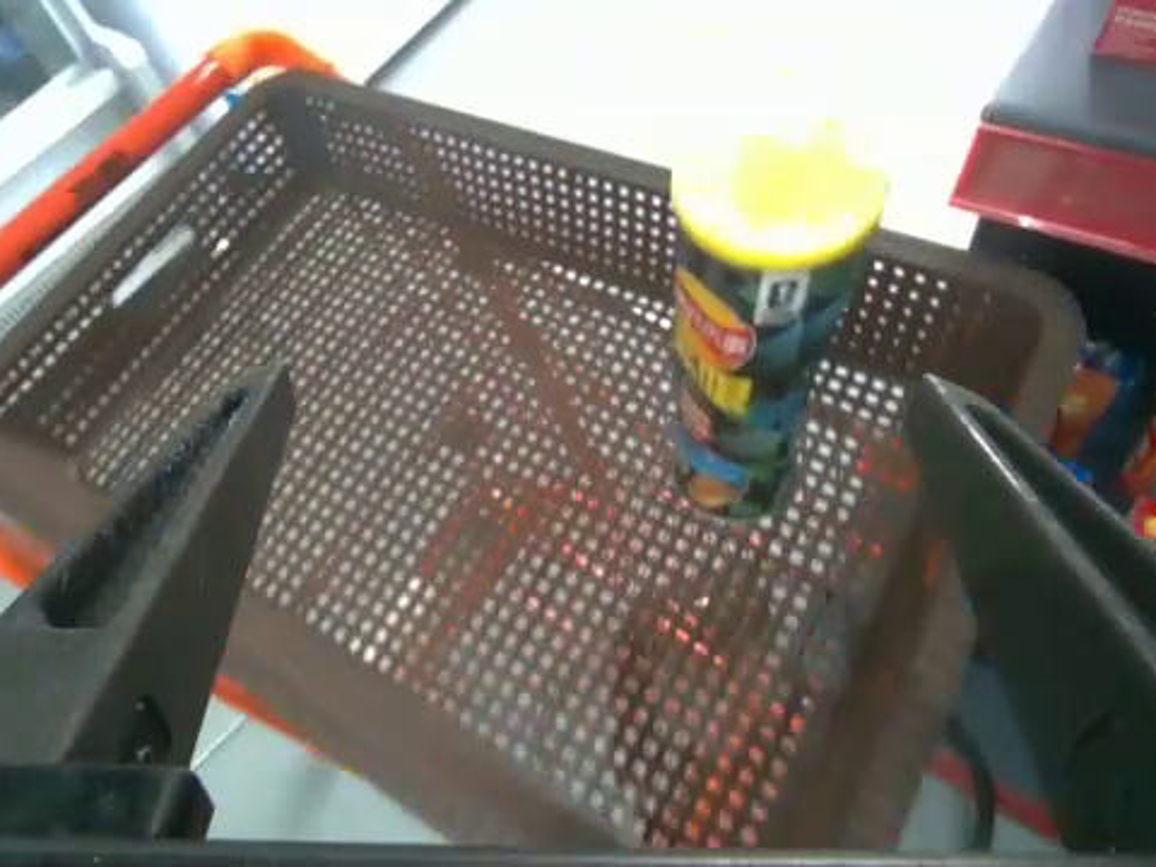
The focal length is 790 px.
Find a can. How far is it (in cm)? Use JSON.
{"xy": [755, 335], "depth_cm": 29.1}
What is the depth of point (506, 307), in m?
0.505
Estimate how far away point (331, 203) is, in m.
0.565
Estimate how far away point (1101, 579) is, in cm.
8.5
